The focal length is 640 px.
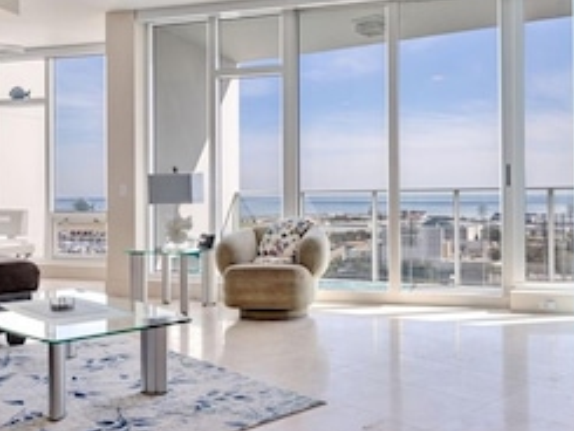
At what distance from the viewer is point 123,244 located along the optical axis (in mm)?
6737

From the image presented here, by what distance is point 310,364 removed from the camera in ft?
12.7

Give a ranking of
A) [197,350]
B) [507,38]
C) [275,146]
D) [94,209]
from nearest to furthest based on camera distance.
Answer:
[197,350], [507,38], [275,146], [94,209]

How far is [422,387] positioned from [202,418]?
1.16m

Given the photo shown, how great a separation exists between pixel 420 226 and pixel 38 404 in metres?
3.76

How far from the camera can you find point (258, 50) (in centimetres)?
655

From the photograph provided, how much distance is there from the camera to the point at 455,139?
5.76 m

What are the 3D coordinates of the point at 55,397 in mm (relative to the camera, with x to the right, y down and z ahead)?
(-1030, 807, 2949)

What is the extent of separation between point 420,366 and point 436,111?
2832mm

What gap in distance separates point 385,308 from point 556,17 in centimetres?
294

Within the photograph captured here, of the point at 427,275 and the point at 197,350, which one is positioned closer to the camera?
the point at 197,350

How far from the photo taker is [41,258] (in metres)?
8.08

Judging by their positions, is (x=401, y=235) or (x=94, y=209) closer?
(x=401, y=235)

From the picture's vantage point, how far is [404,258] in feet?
19.6

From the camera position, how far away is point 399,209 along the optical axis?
593cm

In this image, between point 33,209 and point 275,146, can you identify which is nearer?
point 275,146

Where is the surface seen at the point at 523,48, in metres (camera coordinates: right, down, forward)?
(2.06, -1.45, 5.45)

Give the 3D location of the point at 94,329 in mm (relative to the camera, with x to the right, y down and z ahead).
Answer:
(-879, 519, 3024)

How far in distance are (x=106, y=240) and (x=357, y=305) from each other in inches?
120

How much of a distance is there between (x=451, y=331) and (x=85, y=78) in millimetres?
5557

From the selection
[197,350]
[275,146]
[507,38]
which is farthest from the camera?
[275,146]

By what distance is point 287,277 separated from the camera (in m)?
5.13

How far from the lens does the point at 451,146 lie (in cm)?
578
